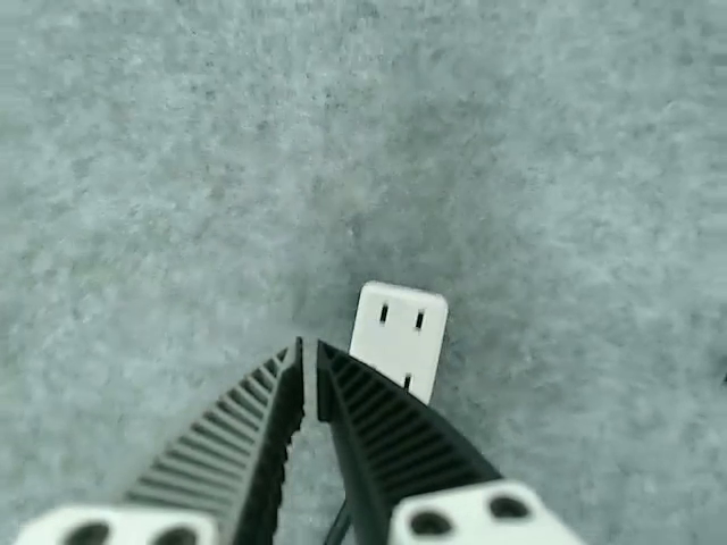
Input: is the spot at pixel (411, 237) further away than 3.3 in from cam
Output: Yes.
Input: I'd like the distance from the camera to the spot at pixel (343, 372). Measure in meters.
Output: I'd say 0.116 m.
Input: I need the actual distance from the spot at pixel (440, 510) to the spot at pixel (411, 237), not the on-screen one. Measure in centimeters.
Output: ~13.7 cm
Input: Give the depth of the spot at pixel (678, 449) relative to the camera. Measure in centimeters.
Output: The depth is 19.3 cm.
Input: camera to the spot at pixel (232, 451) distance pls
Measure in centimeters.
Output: About 9.0 cm from the camera.
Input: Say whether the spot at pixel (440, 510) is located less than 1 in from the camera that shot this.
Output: No.
